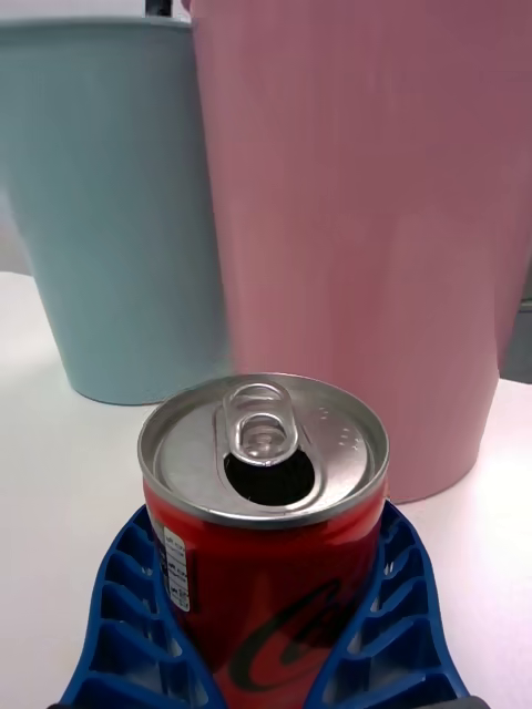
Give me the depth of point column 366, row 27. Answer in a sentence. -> From the lens, point column 366, row 27 is about 12.3 cm away.
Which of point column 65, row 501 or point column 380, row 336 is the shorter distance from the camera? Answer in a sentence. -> Comparing how far point column 65, row 501 and point column 380, row 336 are from the camera, the nearer is point column 380, row 336.
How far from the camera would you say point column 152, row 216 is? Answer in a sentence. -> The estimated depth of point column 152, row 216 from the camera is 25.1 cm.
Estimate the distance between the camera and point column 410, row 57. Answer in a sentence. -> The camera is separated from point column 410, row 57 by 12.5 cm.
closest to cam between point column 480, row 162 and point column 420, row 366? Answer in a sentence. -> Out of point column 480, row 162 and point column 420, row 366, closest to the camera is point column 480, row 162.
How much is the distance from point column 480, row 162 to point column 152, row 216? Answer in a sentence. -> The actual distance between point column 480, row 162 and point column 152, row 216 is close to 17.5 cm.
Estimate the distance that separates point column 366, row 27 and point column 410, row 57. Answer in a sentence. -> The real-world distance between point column 366, row 27 and point column 410, row 57 is approximately 1.5 cm.
